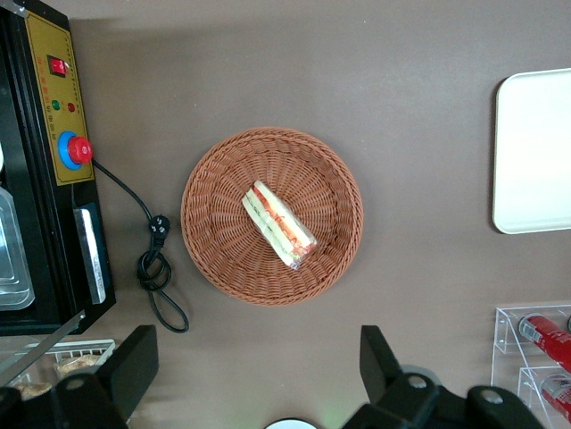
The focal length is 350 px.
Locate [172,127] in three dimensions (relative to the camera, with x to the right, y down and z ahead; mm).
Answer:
(-194, -154, 580)

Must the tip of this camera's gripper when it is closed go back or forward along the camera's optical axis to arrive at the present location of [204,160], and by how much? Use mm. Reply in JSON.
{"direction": "forward", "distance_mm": 373}

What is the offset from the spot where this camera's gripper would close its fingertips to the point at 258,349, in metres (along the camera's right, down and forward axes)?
(-0.045, 0.200, 0.505)

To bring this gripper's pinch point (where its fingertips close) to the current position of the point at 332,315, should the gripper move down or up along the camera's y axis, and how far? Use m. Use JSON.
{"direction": "down", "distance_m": 0.129}

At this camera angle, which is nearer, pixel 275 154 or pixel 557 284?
pixel 275 154

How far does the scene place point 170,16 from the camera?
21.43 inches

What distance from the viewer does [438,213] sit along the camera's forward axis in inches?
23.87

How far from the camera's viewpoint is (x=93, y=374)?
0.363 ft

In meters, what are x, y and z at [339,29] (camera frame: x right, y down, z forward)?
(0.082, -0.301, 0.545)

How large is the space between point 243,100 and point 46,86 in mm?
277

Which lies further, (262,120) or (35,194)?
(262,120)

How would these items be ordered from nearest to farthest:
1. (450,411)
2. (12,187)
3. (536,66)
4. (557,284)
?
(450,411) < (12,187) < (536,66) < (557,284)

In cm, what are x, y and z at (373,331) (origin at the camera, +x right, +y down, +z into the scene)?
(3.4, 4.4, 13.7)

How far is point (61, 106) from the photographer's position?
50.5 cm

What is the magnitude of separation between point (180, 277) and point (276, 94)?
1.203ft

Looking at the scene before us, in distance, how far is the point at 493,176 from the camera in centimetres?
59.0

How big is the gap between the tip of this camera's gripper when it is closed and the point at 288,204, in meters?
0.423

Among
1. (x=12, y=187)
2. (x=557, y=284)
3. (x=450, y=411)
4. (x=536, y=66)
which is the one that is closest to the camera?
(x=450, y=411)

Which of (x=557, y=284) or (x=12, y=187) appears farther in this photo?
(x=557, y=284)

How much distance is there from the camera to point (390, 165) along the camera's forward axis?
590 mm

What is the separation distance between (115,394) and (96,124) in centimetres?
58.0

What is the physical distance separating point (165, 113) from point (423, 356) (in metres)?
0.649

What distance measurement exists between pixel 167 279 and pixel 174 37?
40.7 cm

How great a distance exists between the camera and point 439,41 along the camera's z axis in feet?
1.794

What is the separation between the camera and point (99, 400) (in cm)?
9.6

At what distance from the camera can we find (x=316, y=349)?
26.25 inches

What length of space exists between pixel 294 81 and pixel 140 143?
280 mm
